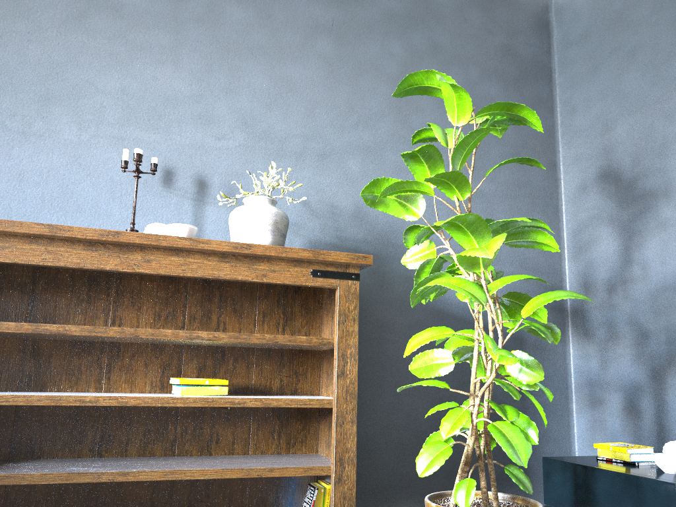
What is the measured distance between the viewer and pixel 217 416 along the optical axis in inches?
95.0

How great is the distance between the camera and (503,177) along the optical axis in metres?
3.16

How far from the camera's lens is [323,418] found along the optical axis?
8.17 ft

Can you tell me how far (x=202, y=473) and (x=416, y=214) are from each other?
123cm

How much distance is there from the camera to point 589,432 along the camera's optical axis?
9.58 ft

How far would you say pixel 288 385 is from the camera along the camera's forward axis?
253 cm

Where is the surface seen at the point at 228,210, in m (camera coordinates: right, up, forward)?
(-0.49, 0.23, 2.63)

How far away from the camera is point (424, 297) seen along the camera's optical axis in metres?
2.18

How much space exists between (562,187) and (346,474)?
2.04 m

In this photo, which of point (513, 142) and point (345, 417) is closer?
point (345, 417)

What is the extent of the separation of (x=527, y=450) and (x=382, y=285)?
1.22 meters

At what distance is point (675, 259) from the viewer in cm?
254

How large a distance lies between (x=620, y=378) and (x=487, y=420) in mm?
1282

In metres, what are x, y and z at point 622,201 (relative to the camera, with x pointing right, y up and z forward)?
(1.38, 0.30, 2.85)

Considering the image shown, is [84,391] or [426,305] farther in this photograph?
[426,305]

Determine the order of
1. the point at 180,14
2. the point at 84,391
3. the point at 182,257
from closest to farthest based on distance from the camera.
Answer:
the point at 182,257 < the point at 84,391 < the point at 180,14

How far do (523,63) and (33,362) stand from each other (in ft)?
9.56

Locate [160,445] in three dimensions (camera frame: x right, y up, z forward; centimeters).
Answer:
(-70, -72, 232)

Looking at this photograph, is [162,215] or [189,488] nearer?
[189,488]

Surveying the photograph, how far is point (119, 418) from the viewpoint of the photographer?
2.29 m

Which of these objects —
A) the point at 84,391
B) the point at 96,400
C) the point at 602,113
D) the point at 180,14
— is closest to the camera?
the point at 96,400

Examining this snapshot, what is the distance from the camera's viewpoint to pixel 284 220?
2.34m

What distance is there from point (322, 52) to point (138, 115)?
96 centimetres
